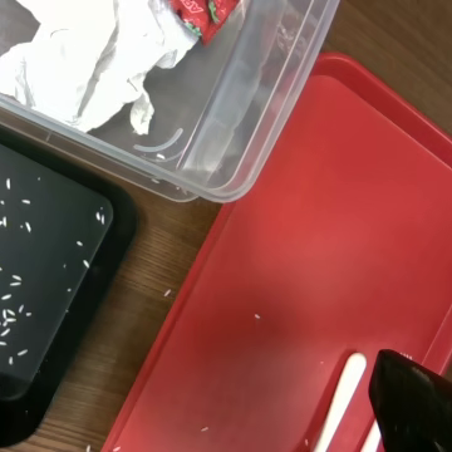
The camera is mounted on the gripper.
**Please check if the fingers are aligned to the black tray at <82, 211> within 40 millimeters.**
No.

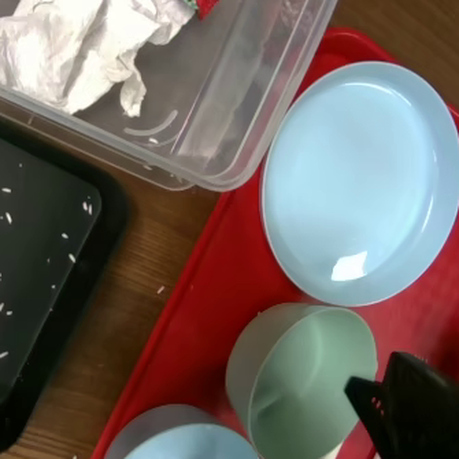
**Please check if the fingers are aligned to the white napkin at <55, 51> within 46 millimeters.**
No.

